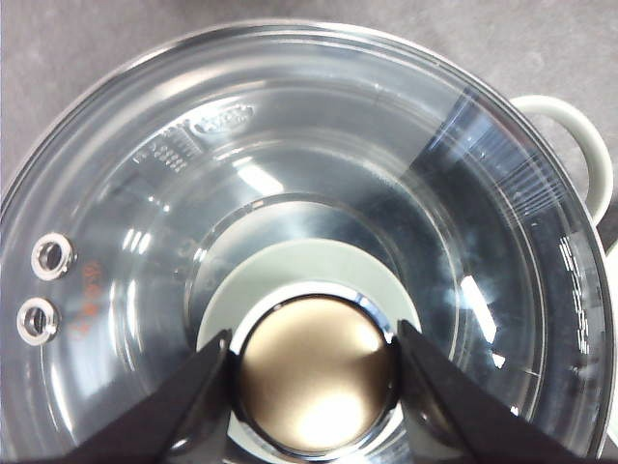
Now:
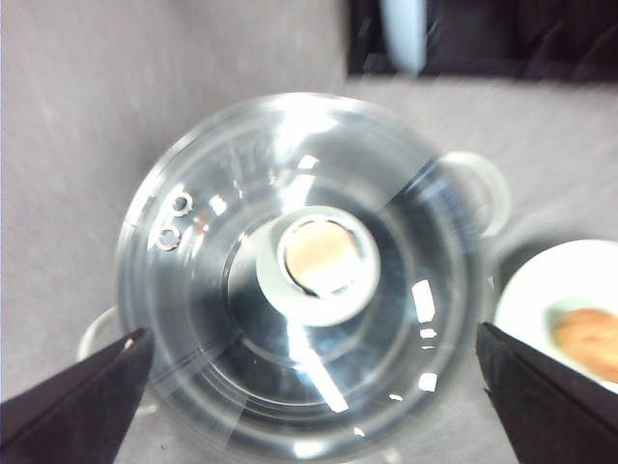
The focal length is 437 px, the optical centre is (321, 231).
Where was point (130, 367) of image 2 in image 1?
on the gripper
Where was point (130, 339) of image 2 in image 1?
on the gripper
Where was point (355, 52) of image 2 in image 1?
out of view
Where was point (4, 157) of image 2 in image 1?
out of view
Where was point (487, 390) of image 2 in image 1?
on the gripper
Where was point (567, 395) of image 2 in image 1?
on the gripper
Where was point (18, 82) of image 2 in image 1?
out of view
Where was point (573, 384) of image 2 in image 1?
on the gripper
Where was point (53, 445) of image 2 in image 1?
on the gripper
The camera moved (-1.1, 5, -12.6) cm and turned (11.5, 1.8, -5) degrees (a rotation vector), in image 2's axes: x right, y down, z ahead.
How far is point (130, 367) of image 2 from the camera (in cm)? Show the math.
In image 1: it moves with the camera, so can't triangulate
Estimated depth ≈ 10.5 cm
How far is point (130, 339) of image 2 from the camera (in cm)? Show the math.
In image 1: it moves with the camera, so can't triangulate
Estimated depth ≈ 11.4 cm
